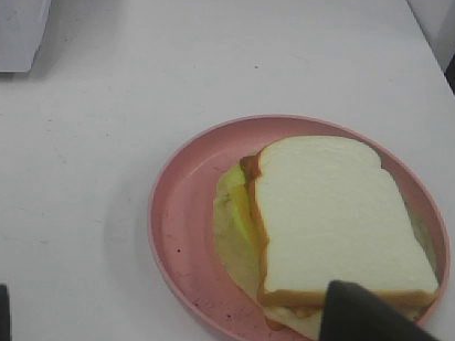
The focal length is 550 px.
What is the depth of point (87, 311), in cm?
38.0
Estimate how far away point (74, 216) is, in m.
0.432
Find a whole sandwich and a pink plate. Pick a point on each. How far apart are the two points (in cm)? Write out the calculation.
Whole sandwich: at (311, 214), depth ≈ 36.3 cm
Pink plate: at (191, 267), depth ≈ 39.4 cm
Difference across the image ≈ 8.7 cm
Depth difference = 39.4 - 36.3 = 3.1 cm
Straight-line distance = √(difference across the image² + depth difference²) = √(8.7² + 3.1²) = 9.2 cm
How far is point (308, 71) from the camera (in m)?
0.547
